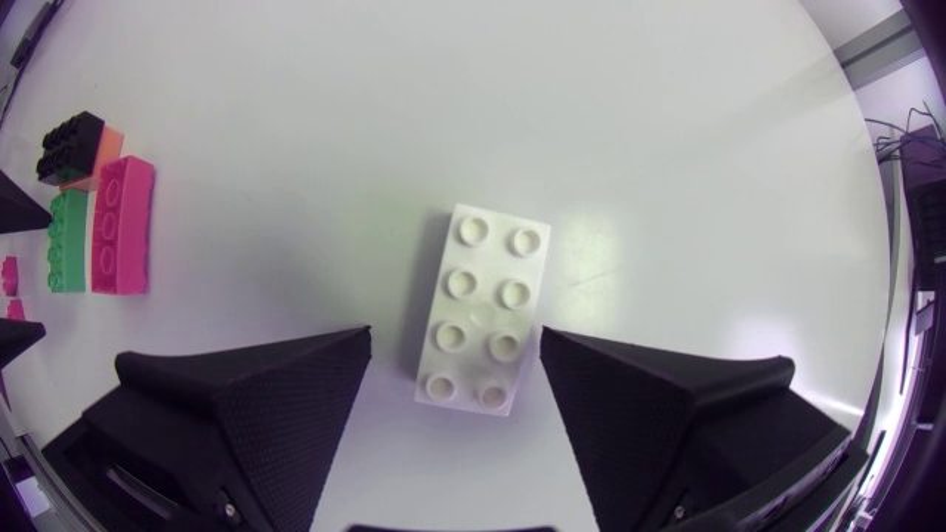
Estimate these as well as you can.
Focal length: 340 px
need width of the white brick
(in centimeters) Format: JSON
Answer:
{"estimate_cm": 3.3}
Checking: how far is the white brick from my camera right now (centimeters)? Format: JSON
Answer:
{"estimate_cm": 10.5}
